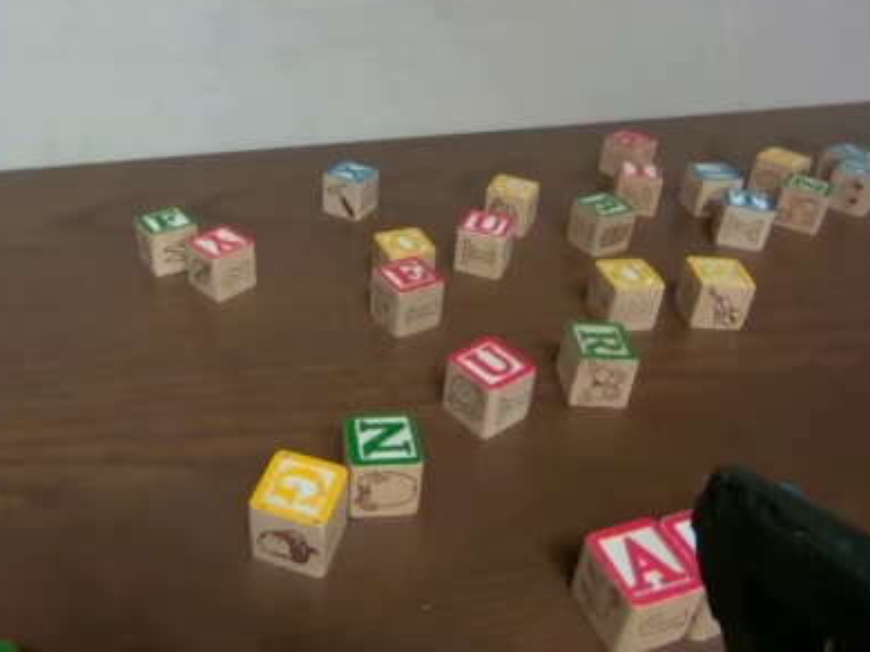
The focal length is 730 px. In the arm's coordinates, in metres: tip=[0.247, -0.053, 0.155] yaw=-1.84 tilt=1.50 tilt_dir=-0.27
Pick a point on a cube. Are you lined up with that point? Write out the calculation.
Cube: at (295, 503)
Going straight down, the gripper lands: below the image
Gap right in the image ≈ -0.009 m
Gap up in the image ≈ 0.118 m
Image right, in the arm's axes = (cos(yaw), sin(yaw)) = (cos(-1.84), sin(-1.84)) = (-0.266, -0.964)
Image up, in the arm's axes = (-sin(yaw), cos(yaw)) = (0.964, -0.266)
Move = gap right × image right + gap up × image up = -0.009 × (-0.266, -0.964) + 0.118 × (0.964, -0.266) = (0.116, -0.023) m
Goal = tip + move = (0.247, -0.053) + (0.116, -0.023) = (0.363, -0.076) m
Distance to move = √(0.116² + (-0.023)²) = 0.118 m
Lined up (within 0.02 m)? 0.118 ≥ 0.02, so no
